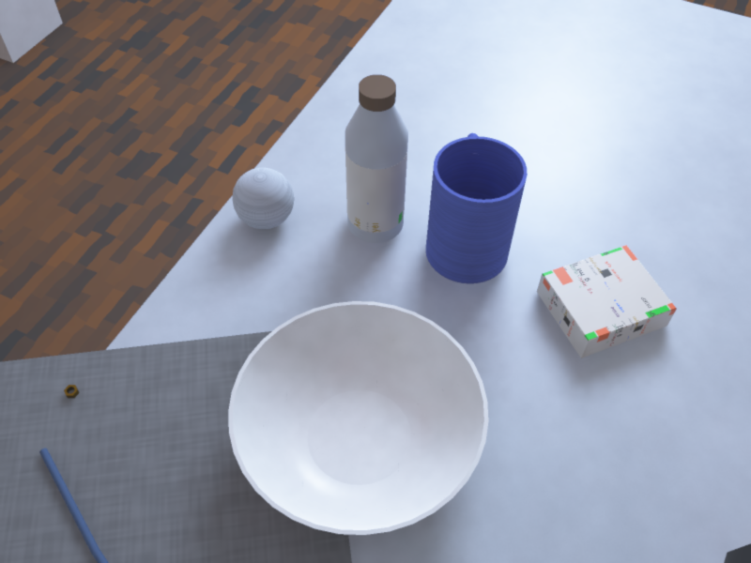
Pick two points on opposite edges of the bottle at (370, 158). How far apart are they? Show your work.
Actual span: about 5.1 cm
Edge pixels: (345, 158), (406, 158)
Span in pixels = 406 - 345 = 61 px
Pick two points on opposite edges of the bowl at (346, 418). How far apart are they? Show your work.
Actual span: about 18.6 cm
Edge pixels: (228, 418), (487, 418)
Span in pixels = 487 - 228 = 259 px
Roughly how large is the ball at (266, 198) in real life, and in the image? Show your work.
Actual span: about 5.5 cm
Edge pixels: (232, 198), (293, 198)
Span in pixels = 293 - 232 = 61 px
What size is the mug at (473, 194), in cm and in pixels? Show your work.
Actual span: about 12.9 cm
Edge pixels: (454, 280), (487, 137)
Span in pixels = sqrt((487 - 454)^2 + (280 - 137)^2) = 147 px
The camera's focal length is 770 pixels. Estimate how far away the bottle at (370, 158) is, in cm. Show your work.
Distance from the camera = focal length * actual span / span in pixels = 770 * 5.1 / 61 = 64.4 cm
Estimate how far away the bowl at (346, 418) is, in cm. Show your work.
Distance from the camera = focal length * actual span / span in pixels = 770 * 18.6 / 259 = 55.3 cm
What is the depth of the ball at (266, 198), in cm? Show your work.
Distance from the camera = focal length * actual span / span in pixels = 770 * 5.5 / 61 = 69.4 cm
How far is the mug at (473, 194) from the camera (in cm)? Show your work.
Distance from the camera = focal length * actual span / span in pixels = 770 * 12.9 / 147 = 67.6 cm
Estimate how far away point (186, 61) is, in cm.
238.1
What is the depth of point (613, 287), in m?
0.66
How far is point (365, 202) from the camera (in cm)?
67.7
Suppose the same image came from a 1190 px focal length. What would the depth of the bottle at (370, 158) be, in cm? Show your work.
Distance from the camera = focal length * actual span / span in pixels = 1190 * 5.1 / 61 = 99.5 cm
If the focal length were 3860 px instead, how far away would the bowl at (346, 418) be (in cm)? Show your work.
Distance from the camera = focal length * actual span / span in pixels = 3860 * 18.6 / 259 = 277.2 cm
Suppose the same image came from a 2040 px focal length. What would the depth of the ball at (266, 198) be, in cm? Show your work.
Distance from the camera = focal length * actual span / span in pixels = 2040 * 5.5 / 61 = 183.9 cm
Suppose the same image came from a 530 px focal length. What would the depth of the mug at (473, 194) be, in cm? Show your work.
Distance from the camera = focal length * actual span / span in pixels = 530 * 12.9 / 147 = 46.5 cm
